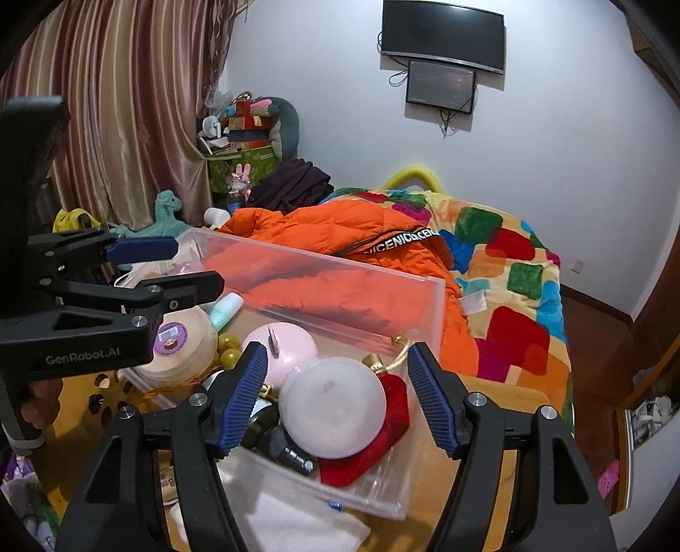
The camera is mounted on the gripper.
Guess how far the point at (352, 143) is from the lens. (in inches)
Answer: 63 in
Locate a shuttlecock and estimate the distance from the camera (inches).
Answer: can't see any shuttlecock
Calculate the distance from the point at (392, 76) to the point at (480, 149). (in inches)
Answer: 28 in
